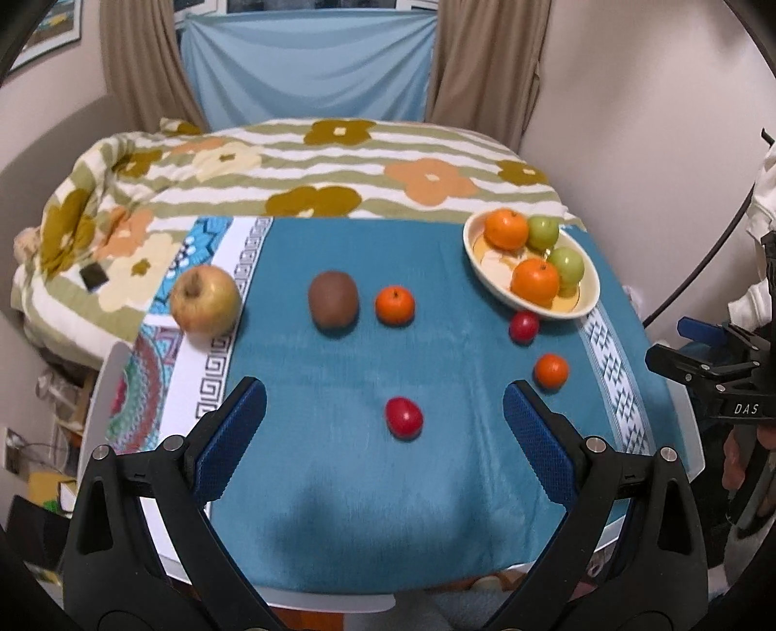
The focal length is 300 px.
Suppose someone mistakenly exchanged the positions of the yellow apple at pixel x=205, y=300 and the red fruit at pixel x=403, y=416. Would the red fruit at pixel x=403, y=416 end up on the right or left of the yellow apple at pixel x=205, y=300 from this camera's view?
left
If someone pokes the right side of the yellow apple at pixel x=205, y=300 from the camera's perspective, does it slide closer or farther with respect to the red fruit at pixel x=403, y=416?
farther
